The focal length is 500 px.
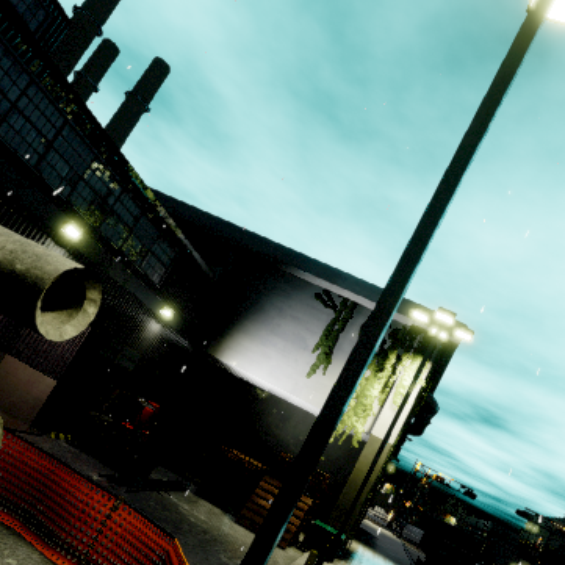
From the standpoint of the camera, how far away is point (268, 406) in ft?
82.5

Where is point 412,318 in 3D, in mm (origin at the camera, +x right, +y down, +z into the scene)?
(5477, 1598, 20478)

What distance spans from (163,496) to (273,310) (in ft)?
33.4

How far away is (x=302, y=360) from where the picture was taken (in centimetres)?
2166

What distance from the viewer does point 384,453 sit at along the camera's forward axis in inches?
744

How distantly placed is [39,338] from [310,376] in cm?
1031

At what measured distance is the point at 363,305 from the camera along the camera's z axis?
22.2 metres

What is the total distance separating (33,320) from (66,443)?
10.7 m

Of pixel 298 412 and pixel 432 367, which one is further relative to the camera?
pixel 298 412

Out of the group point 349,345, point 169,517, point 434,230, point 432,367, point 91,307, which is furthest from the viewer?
point 349,345

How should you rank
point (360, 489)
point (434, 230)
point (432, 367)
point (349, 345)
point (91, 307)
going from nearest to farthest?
point (434, 230) < point (91, 307) < point (360, 489) < point (432, 367) < point (349, 345)

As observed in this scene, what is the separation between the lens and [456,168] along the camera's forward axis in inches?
201

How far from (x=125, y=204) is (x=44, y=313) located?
8.84 metres

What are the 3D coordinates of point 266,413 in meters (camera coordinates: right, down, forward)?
(-0.73, 6.83, 24.99)

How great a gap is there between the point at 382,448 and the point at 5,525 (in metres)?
12.6

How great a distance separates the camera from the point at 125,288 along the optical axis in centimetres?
1676

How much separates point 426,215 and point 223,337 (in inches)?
732

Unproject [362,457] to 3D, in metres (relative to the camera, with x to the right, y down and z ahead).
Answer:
(3.23, 7.08, 18.99)

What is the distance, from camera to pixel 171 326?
1999cm

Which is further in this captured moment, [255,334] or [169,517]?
[255,334]

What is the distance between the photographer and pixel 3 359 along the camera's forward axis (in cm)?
1606

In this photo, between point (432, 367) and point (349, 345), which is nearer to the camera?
point (432, 367)

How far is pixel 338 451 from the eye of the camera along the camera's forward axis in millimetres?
23511
